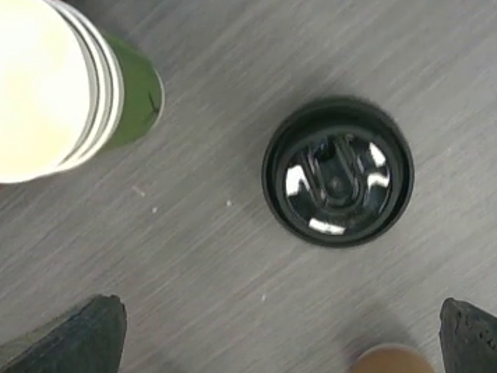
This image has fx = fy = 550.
the lid at column 337, row 173 L/R of the gripper: right
the lid at column 337, row 173 forward offset from the fingertips along the gripper's pointing direction (centimeters): 14.2
